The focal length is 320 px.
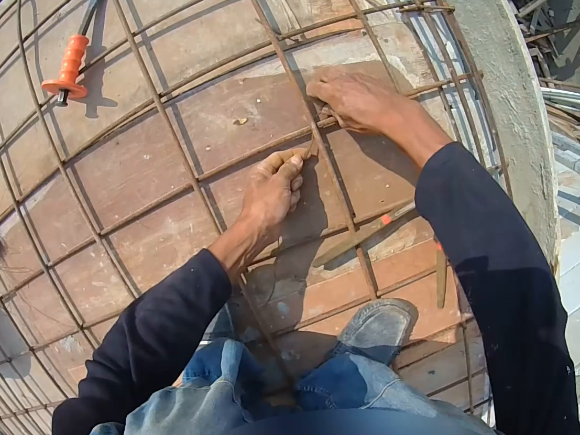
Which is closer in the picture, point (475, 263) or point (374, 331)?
point (475, 263)

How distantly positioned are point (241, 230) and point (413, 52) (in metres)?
0.37

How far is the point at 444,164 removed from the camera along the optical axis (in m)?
0.28

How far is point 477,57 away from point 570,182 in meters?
2.35

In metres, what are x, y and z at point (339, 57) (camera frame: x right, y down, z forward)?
(0.073, -0.234, 0.426)

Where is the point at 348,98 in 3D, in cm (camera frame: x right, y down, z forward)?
(6.6, -13.6, 34.6)

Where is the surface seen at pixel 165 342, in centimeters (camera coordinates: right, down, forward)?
(-12.6, 12.4, 29.1)

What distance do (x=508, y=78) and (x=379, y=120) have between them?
25.6cm

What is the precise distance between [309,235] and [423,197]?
0.20 meters

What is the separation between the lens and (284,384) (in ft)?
1.74

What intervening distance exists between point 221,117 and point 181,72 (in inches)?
3.73

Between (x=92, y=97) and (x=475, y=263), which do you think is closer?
(x=475, y=263)

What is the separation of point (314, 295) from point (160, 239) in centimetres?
25.5

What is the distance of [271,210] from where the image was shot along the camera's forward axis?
369 mm

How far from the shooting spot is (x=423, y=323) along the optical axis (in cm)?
52.6

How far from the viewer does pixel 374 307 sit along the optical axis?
465mm

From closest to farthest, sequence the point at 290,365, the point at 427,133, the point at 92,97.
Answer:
the point at 427,133 < the point at 92,97 < the point at 290,365

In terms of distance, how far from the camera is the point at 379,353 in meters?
0.47

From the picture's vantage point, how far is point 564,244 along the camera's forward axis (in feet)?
3.92

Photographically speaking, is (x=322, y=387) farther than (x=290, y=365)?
No

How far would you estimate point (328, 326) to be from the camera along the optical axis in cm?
51.8

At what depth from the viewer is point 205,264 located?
13.15 inches

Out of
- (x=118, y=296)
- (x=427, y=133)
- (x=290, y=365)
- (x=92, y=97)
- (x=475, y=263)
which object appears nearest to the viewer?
(x=475, y=263)
